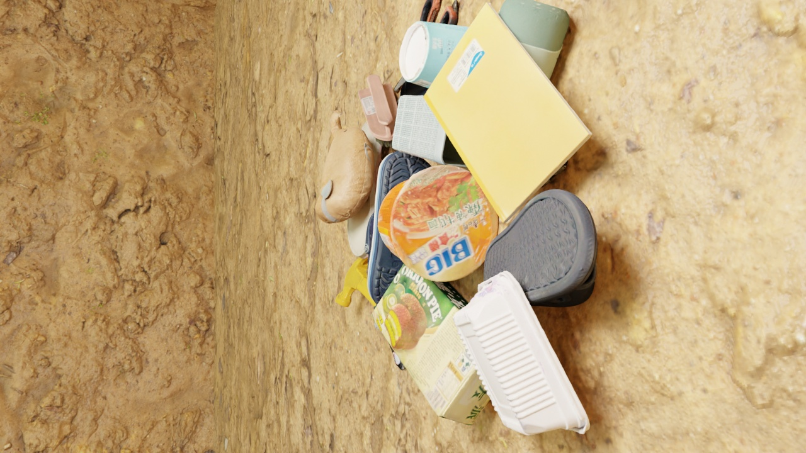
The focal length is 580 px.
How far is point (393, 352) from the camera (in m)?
0.907
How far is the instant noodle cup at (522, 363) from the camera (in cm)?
61.2
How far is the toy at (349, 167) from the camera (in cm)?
102.4
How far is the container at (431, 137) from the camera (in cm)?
80.2
